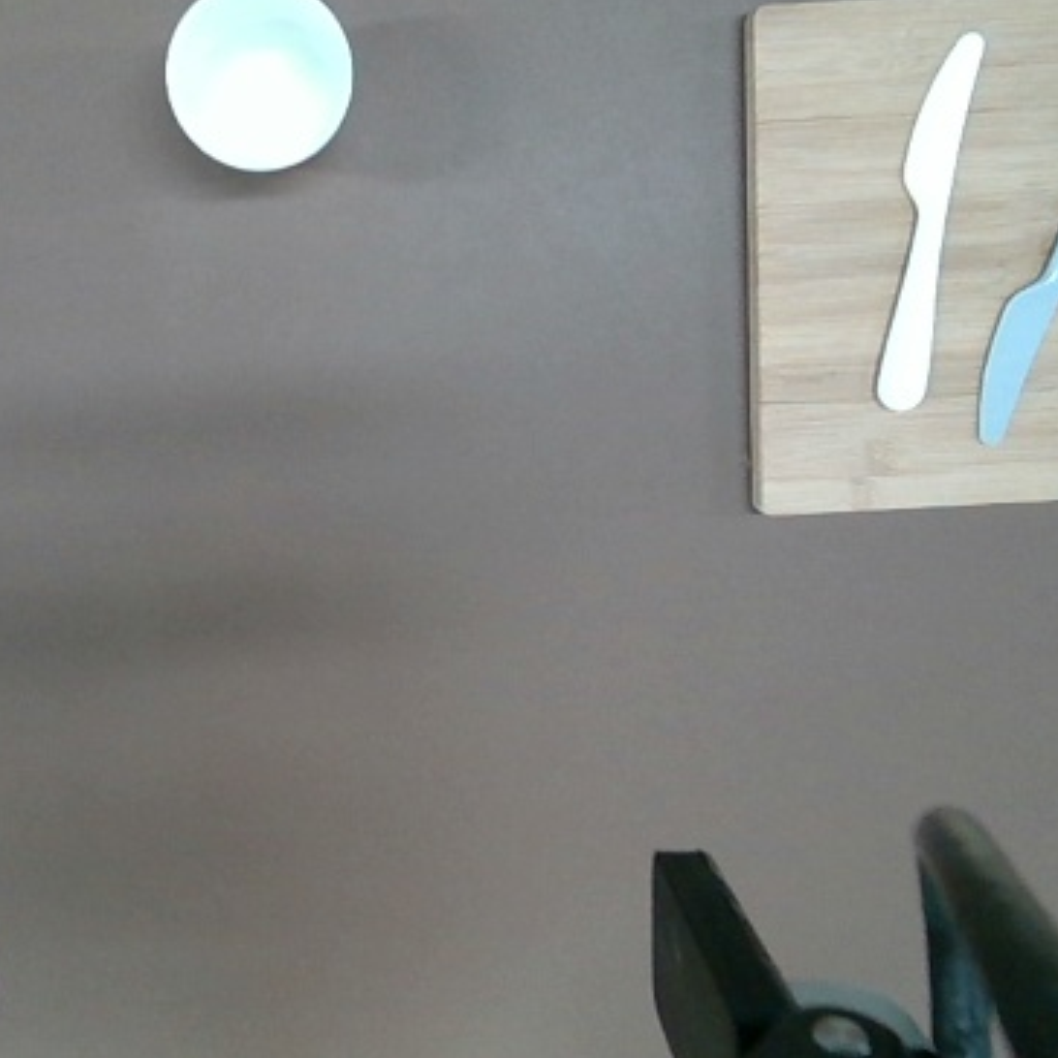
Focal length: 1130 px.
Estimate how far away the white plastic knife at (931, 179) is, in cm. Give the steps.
Physical size ~ 16.8 cm
Edges: (893, 409), (954, 45)
Apparent size = sqrt((954 - 893)**2 + (409 - 45)**2) = 369 px
Depth = focal length * physical size / apparent size = 1130 * 16.8 / 369 = 51.4 cm
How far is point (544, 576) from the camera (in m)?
0.57
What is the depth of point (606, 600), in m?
0.57
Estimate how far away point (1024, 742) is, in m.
0.57
